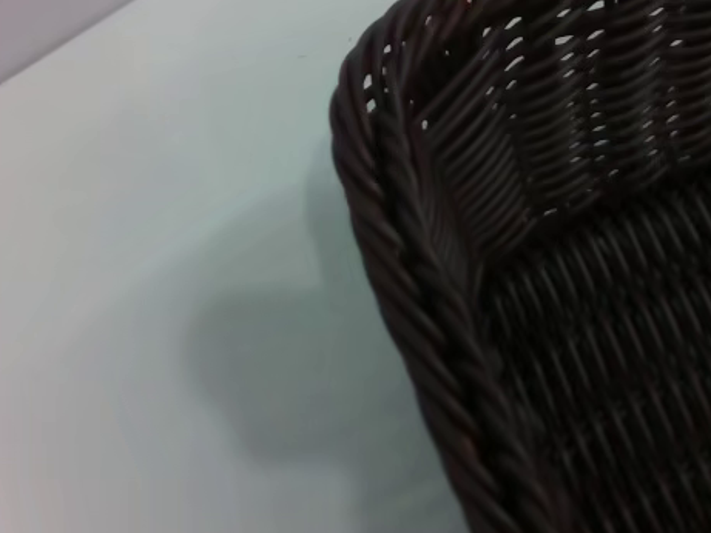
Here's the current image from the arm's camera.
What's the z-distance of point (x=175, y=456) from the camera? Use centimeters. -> It's 36.0 cm away.
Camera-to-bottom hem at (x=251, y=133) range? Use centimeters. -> The camera can't see the bottom hem from here.
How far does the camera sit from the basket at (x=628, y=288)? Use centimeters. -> I'd say 36.5 cm.
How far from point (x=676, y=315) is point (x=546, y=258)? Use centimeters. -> It comes to 5.4 cm.
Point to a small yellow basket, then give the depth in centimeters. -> I can't tell, because I don't see any small yellow basket.
